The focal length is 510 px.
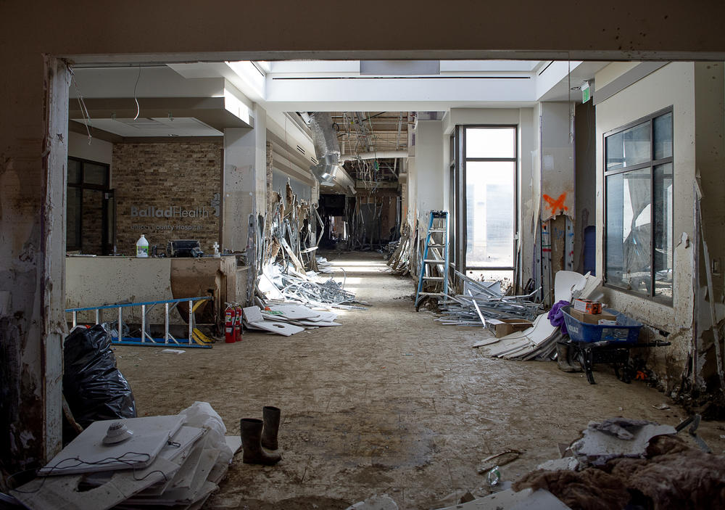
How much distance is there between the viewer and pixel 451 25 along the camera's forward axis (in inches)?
117

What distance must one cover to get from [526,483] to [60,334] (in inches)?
110

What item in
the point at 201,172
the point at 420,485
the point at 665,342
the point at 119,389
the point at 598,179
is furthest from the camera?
the point at 201,172

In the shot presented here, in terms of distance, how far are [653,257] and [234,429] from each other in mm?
4240

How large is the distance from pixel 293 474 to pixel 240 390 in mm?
1719

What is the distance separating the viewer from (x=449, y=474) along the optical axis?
303 centimetres

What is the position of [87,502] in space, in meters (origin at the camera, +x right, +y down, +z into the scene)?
(-1.34, 1.20, 2.46)

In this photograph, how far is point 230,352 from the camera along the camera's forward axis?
6.16m

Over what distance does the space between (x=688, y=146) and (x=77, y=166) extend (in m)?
10.2

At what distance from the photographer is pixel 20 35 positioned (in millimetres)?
2986

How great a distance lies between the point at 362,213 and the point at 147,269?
22.7m

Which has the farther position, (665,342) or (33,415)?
(665,342)

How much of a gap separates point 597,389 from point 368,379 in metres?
2.13

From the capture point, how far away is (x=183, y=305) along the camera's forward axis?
6.90 meters

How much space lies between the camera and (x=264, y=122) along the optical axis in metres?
9.08

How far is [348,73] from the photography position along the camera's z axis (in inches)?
321

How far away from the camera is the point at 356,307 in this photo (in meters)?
9.38

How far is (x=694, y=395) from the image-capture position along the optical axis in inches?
166

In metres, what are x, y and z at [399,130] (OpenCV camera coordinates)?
(1.01, -3.36, 13.65)

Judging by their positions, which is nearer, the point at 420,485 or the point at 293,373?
the point at 420,485

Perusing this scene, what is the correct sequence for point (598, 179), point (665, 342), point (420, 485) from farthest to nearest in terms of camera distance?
point (598, 179) > point (665, 342) > point (420, 485)

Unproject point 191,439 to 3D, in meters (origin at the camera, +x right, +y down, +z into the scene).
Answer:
(-0.97, 1.05, 2.89)

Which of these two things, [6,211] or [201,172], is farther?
[201,172]
